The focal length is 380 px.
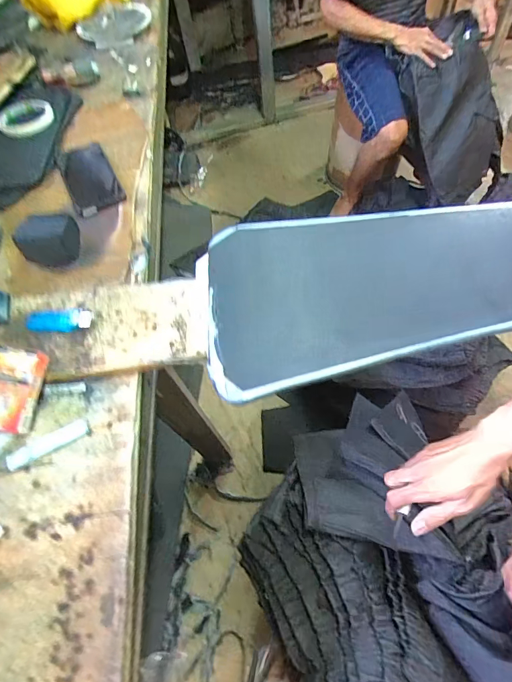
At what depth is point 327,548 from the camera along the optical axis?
1.839ft

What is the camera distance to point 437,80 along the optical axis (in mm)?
1174

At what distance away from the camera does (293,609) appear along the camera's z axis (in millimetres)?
545

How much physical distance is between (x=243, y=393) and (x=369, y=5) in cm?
146.9

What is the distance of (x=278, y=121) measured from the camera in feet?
6.644

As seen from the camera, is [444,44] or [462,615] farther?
[444,44]

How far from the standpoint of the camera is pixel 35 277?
0.562m

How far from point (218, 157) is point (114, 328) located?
184.4cm

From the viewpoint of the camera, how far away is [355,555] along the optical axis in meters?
0.560

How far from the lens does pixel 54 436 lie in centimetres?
43.2

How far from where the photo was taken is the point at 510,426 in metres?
0.386

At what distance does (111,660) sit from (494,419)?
0.441 meters

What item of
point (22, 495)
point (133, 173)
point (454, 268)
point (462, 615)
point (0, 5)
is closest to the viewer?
point (22, 495)

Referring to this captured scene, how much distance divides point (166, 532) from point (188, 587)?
0.156 metres

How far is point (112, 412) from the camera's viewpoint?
450 mm

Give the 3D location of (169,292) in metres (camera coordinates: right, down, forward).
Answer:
(-0.109, -0.062, 0.509)

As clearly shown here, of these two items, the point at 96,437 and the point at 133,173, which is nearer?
the point at 96,437

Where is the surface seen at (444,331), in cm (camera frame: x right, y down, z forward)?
(22.1, -1.0, 41.8)

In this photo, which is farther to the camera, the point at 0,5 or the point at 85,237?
the point at 0,5

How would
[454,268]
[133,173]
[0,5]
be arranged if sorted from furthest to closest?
[0,5] > [133,173] > [454,268]

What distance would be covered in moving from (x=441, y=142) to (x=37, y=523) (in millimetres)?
1522

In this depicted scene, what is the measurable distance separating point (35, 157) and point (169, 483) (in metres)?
0.875

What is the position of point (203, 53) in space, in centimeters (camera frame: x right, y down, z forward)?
(-28.1, -163.9, 222.8)
